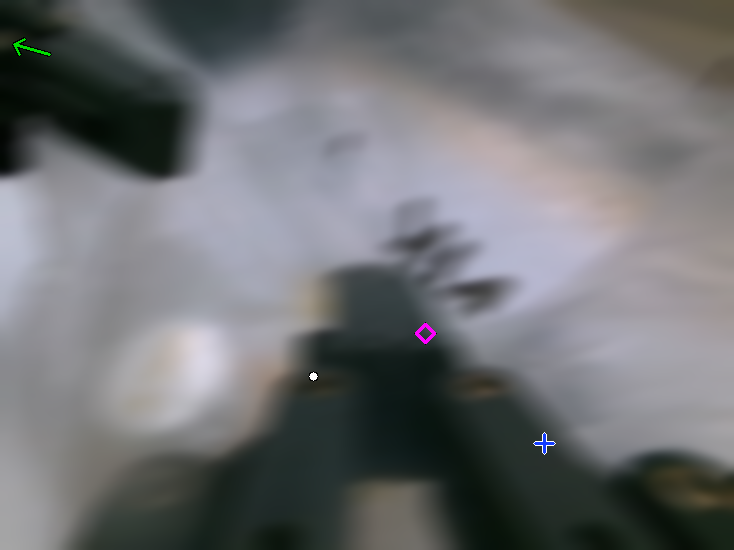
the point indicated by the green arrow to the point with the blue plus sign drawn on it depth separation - 55 millimetres.
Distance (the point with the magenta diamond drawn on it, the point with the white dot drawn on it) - 22 millimetres.
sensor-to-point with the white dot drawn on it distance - 72 millimetres.
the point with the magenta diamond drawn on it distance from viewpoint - 85 millimetres.
